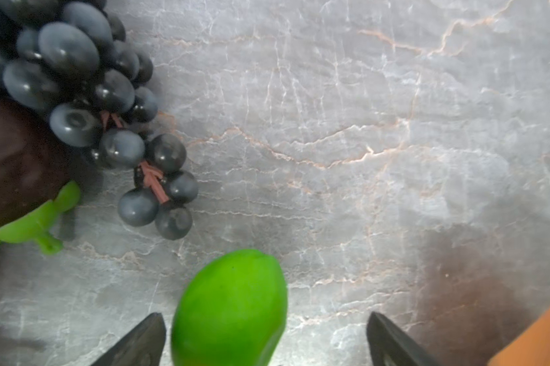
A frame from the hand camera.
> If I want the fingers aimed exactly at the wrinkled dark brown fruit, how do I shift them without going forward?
left: 3.9 in; up: 2.5 in
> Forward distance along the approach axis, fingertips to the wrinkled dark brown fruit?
approx. 0.9 in
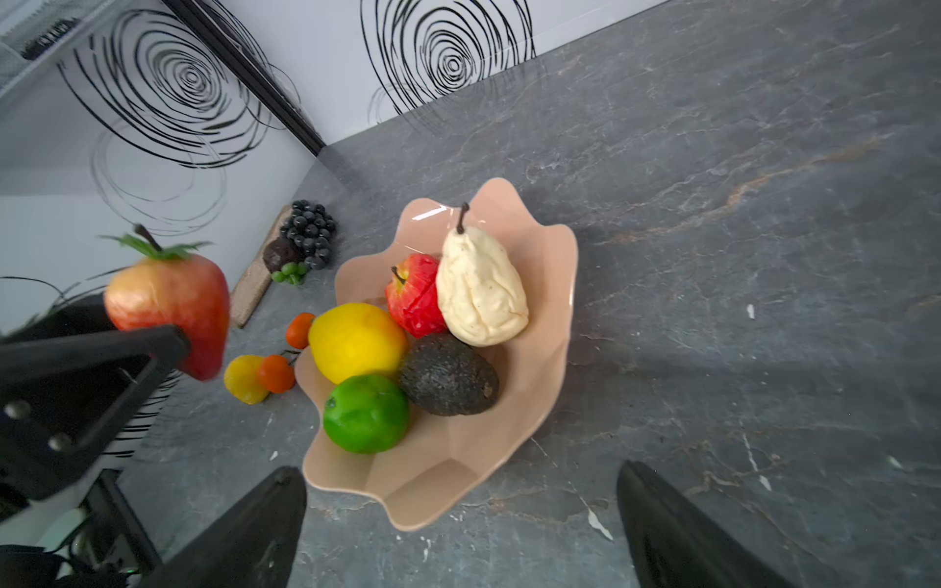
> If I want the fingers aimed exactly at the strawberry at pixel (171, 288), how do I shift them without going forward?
left: 5.7 in; up: 0.5 in
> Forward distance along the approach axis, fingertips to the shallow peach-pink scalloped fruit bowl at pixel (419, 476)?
approx. 3.2 in
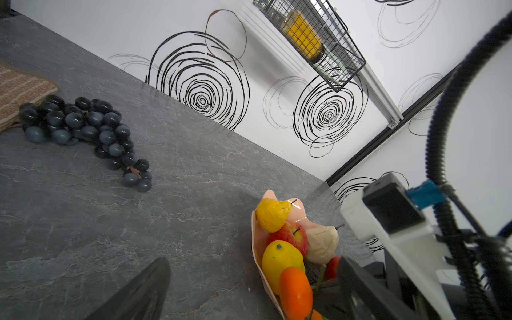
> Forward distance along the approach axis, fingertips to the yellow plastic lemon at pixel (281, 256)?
approx. 4.1 in
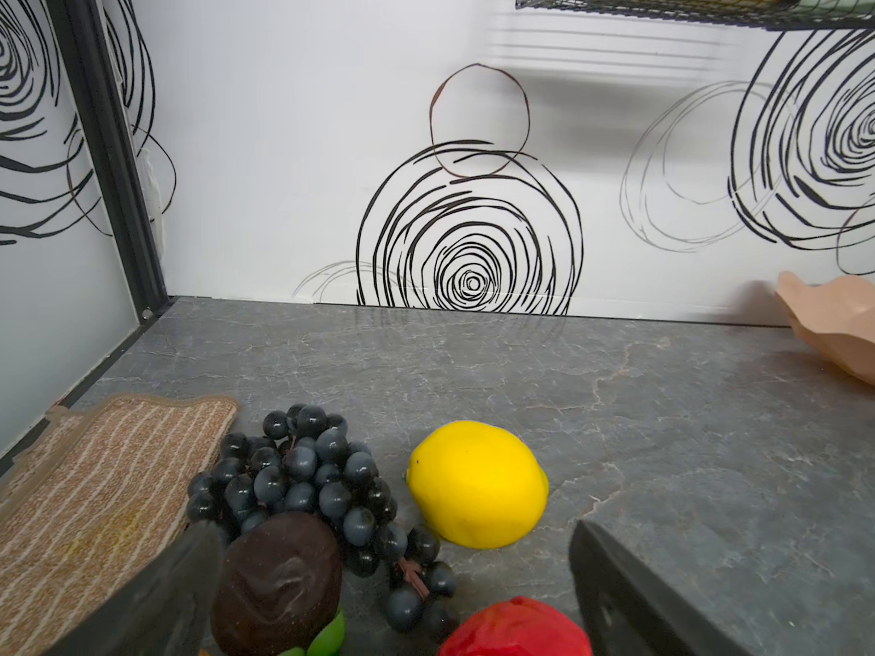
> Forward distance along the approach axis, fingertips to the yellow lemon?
approx. 3.7 in
